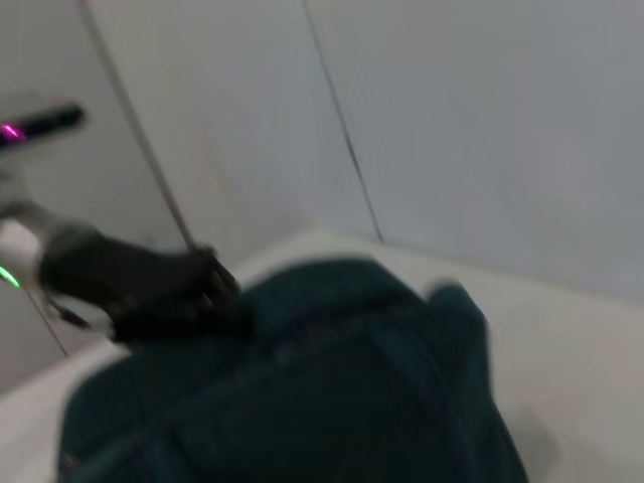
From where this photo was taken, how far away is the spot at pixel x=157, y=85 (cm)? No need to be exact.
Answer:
113 cm, roughly.
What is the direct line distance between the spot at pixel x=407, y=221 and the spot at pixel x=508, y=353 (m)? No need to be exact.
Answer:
Roughly 0.24 m.
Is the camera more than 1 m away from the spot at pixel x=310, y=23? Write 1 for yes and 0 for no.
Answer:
0
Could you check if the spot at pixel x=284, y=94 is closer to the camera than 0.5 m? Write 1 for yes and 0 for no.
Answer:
0
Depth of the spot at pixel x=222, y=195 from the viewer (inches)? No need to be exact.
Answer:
I'd estimate 44 in.
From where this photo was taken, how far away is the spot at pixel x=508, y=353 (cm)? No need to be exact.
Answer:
Looks like 47 cm.
